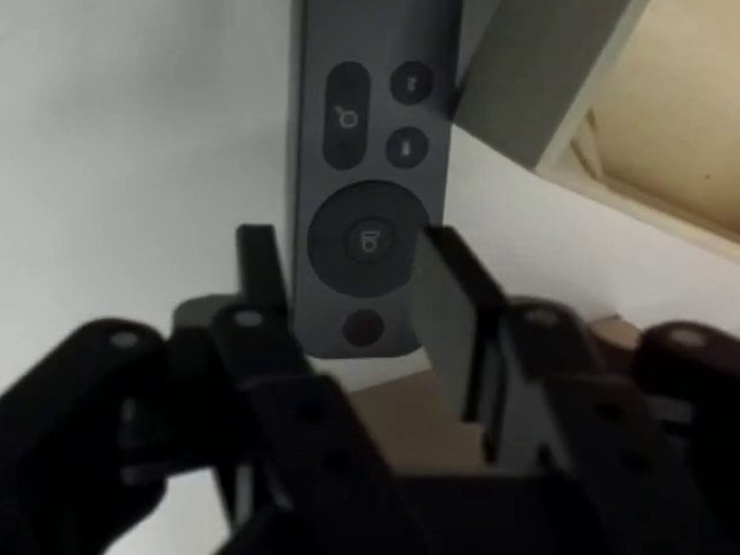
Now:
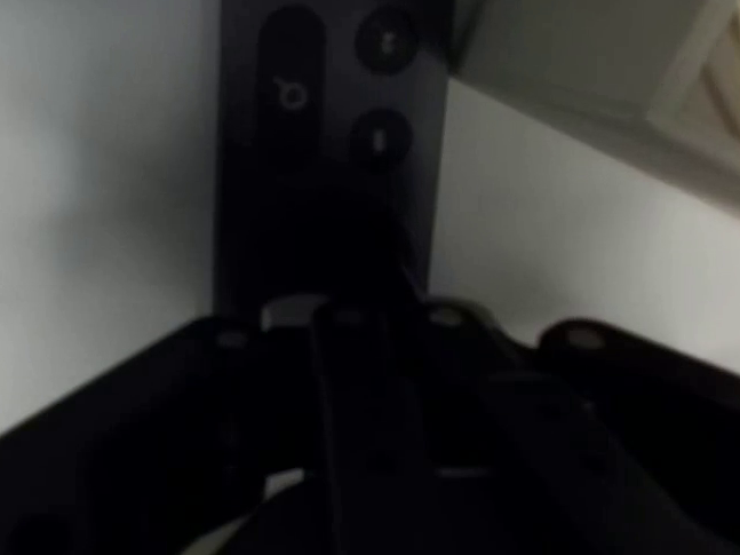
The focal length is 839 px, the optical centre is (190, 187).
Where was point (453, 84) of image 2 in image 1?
[452, 125]
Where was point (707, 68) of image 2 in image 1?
[574, 140]
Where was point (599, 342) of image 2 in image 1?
on the gripper
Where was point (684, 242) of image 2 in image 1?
[619, 229]
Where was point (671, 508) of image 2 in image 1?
on the gripper
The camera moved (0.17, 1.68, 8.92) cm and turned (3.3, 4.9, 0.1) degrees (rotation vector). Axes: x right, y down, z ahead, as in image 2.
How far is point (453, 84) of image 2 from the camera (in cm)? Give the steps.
Same point in image 1: (452, 125)
Lens distortion: small
With the camera's turn undone = (452, 125) rotated by (-3.3, -4.9, -0.1) degrees = (374, 174)
Parallax in y = 174 - 84 = 90 px
Pixels from centre = 174 - 187 = -13 px
Depth = (focal length · move down - pixels from centre · move ahead) / parallax = (839 · 1.68 - (-13) · 8.92) / 90 = (1409.52 - (-115.96)) / 90 = 1525.48 / 90 = 16.9 cm
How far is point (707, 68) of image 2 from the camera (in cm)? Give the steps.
Same point in image 1: (574, 140)
Lens distortion: small
With the camera's turn undone = (574, 140) rotated by (-3.3, -4.9, -0.1) degrees = (490, 189)
Parallax in x = 490 - 707 = -217 px
Pixels from centre = 490 - 190 = 300 px
Depth = (focal length · move right - pixels from centre · move ahead) / parallax = (839 · 0.17 - 300 · 8.92) / (-217) = (142.63 - 2676) / (-217) = -2533.37 / (-217) = 11.7 cm
